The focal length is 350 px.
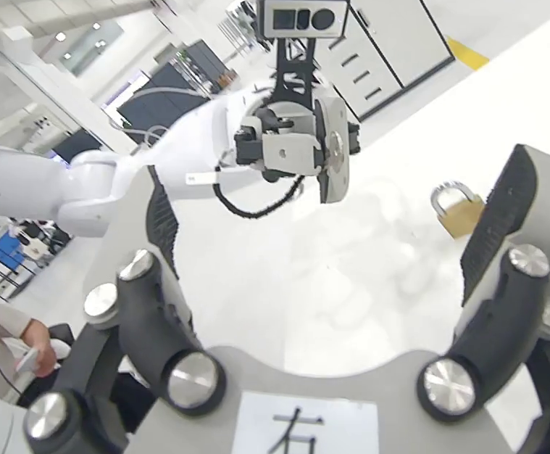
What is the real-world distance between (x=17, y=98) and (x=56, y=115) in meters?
1.432

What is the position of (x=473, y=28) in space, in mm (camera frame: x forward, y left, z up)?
(2146, -1467, 1420)

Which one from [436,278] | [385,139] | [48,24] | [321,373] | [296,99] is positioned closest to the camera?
[296,99]

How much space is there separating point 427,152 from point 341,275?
0.201 m

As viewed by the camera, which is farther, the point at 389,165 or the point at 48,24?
the point at 48,24

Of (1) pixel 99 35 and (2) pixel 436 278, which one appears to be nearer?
(2) pixel 436 278

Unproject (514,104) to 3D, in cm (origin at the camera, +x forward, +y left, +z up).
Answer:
(37.5, -29.8, 14.6)

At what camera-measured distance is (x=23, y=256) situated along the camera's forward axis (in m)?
5.634

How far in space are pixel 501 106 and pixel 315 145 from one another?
307 millimetres

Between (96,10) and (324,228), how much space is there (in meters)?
6.700

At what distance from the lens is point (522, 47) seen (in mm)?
419

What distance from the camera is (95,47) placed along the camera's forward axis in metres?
5.748

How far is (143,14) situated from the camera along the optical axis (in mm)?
5566

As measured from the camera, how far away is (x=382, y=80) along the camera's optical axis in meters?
2.164

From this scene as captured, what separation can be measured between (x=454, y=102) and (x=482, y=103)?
0.174ft

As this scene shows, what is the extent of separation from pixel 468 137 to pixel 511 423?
0.309 metres

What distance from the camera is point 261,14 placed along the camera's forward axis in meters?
0.224

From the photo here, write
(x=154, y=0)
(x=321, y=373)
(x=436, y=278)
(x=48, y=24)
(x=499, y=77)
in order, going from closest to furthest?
(x=436, y=278), (x=321, y=373), (x=499, y=77), (x=48, y=24), (x=154, y=0)

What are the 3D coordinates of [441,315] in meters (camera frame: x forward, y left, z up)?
(0.305, -0.145, -0.075)

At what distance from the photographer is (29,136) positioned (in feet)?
18.494

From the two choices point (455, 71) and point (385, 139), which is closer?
point (385, 139)

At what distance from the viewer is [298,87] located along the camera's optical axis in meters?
0.296

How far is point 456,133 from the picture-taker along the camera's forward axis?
424mm
